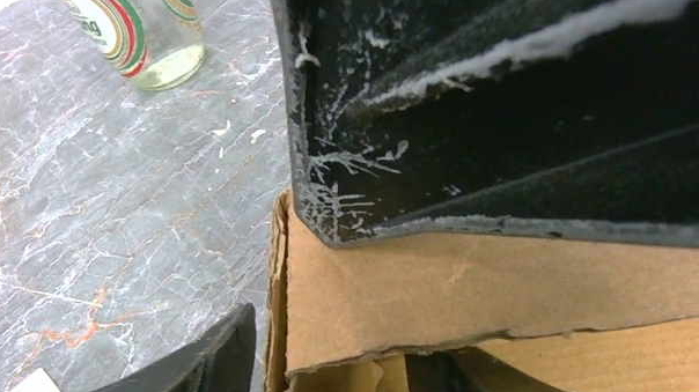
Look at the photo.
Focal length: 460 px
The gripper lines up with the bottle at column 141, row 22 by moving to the left.
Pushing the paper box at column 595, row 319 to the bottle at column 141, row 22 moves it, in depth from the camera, farther
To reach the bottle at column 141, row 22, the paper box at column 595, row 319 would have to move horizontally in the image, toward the left.
